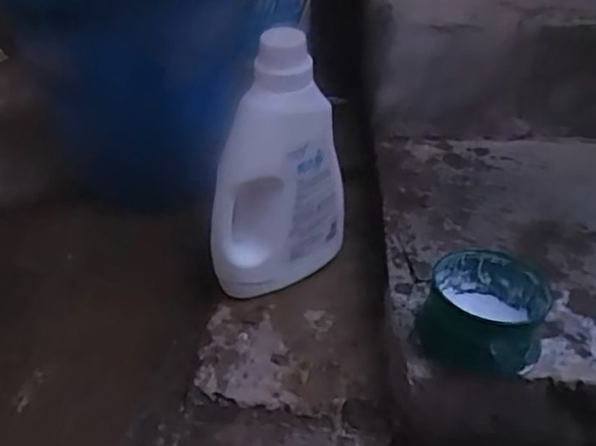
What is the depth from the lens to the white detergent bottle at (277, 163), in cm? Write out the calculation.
Edges: (277, 27), (277, 290)
Real size across the line of sight ≈ 28.9 cm
Size in pixels = 290 − 27 = 263 px
Focal length ≈ 630 px
Depth = focal length × real size / size in pixels = 630 × 28.9 / 263 = 69.2 cm
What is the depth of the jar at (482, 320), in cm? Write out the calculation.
Edges: (417, 312), (548, 312)
Real size across the line of sight ≈ 11.9 cm
Size in pixels = 548 − 417 = 131 px
Depth = focal length × real size / size in pixels = 630 × 11.9 / 131 = 57.2 cm
